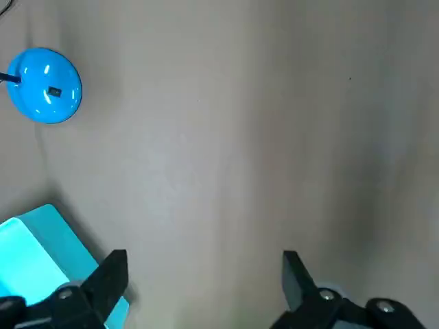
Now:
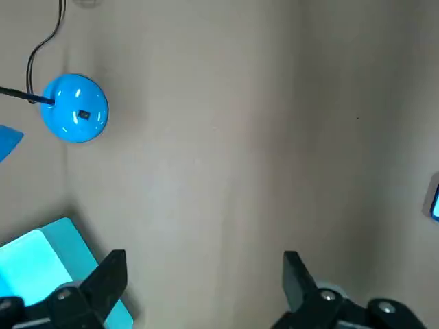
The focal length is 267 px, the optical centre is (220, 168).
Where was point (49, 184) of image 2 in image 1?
[27, 170]
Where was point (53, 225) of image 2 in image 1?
[35, 212]
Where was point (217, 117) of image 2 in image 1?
[200, 87]
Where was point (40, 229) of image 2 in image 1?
[20, 218]
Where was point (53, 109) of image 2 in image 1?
[20, 87]
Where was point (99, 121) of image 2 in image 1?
[74, 99]
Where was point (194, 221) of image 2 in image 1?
[183, 200]
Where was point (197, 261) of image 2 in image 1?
[190, 241]
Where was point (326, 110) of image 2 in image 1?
[317, 73]
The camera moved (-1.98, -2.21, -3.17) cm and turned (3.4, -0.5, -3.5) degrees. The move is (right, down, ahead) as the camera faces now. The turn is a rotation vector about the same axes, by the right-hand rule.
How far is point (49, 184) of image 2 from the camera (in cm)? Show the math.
In image 1: (27, 170)
Lens distortion: small
Corrected for the turn = (27, 170) rotated by (-3.4, 0.5, 3.5) degrees = (30, 174)
Parallax in x = 30 − 49 = -19 px
Pixels from centre = 30 − 220 = -190 px
Depth = (focal length × move right − pixels from centre × move ahead) / parallax = (267 × (-1.98) − (-190) × (-3.17)) / (-19) = (-528.66 − 602.3) / (-19) = -1130.96 / (-19) = 59.5 cm
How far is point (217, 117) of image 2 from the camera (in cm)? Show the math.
In image 1: (200, 87)
Lens distortion: small
Corrected for the turn = (200, 87) rotated by (-3.4, 0.5, 3.5) degrees = (207, 103)
Parallax in y = 103 − 117 = -14 px
Pixels from centre = 103 − 168 = -65 px
Depth = (focal length × move down − pixels from centre × move ahead) / parallax = (267 × (-2.21) − (-65) × (-3.17)) / (-14) = (-590.07 − 206.05) / (-14) = -796.12 / (-14) = 56.9 cm
